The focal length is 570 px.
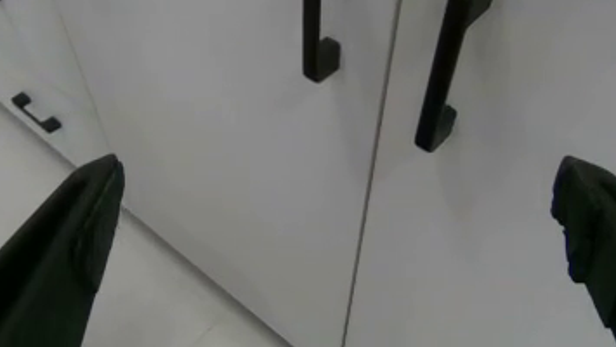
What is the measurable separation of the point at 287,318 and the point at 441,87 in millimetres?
471

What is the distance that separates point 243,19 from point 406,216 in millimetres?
168

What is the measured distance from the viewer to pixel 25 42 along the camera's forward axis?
708 mm

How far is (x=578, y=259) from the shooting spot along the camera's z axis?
112mm

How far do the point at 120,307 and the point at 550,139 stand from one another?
2.500 ft

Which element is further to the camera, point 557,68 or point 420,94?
point 420,94

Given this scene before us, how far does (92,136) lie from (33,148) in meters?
0.36

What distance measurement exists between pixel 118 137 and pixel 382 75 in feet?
1.51

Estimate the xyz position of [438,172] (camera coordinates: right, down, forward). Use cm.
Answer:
(7.4, 0.0, 33.1)

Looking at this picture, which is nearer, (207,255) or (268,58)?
(268,58)

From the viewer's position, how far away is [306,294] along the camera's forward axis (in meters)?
0.58

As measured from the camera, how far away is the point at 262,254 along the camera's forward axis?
1.959 feet

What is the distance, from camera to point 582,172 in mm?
115

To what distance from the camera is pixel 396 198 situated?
374 millimetres

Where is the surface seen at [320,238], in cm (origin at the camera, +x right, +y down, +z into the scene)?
(0.9, 5.6, 48.3)

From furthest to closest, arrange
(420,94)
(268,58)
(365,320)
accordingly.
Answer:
(365,320) > (268,58) > (420,94)

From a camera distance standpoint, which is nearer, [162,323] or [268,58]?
[268,58]

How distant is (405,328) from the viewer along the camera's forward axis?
0.48 m

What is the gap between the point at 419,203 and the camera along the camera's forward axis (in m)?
0.36

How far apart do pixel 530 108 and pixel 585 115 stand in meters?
0.03

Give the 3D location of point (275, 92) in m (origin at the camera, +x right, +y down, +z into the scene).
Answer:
(-0.024, -0.056, 0.399)

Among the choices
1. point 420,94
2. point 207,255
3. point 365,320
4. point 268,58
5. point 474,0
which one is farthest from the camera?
point 207,255

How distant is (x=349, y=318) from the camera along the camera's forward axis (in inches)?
21.27
